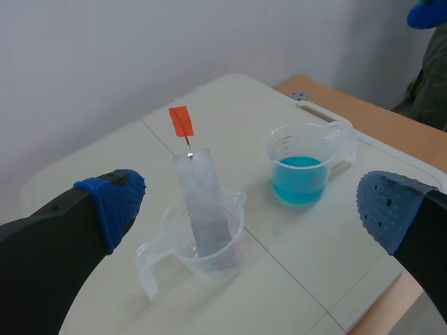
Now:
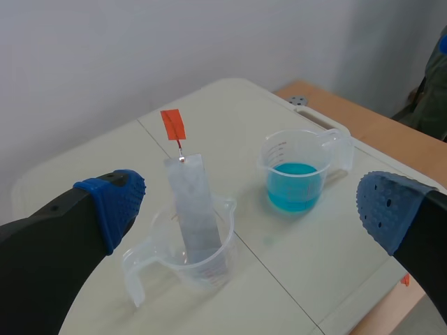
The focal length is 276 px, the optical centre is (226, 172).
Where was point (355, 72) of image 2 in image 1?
[353, 66]
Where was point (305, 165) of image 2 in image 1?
[310, 157]
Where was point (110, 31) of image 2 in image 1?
[111, 33]
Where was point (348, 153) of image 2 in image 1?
[351, 145]
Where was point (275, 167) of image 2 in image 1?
[280, 161]
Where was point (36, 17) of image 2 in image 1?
[39, 21]
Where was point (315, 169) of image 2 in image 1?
[319, 162]
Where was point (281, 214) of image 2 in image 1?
[287, 207]
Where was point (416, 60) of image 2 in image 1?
[414, 52]
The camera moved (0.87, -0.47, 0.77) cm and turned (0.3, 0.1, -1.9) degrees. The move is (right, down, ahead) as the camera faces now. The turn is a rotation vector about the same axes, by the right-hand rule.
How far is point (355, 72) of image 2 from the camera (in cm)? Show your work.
Match in image 1: (353, 66)
Lens distortion: small
Without the rotation = (353, 66) rotated by (-0.3, -0.1, 1.9) degrees = (356, 72)
Disparity in x = 356 - 355 = 1 px, too small to triangulate
Depth: about 129.8 cm
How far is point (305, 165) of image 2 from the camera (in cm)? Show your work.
Match in image 1: (310, 157)
Lens distortion: small
Without the rotation = (310, 157) rotated by (-0.3, -0.1, 1.9) degrees = (310, 161)
Disparity in x = 310 - 305 = 5 px, too small to triangulate
Depth: about 40.7 cm
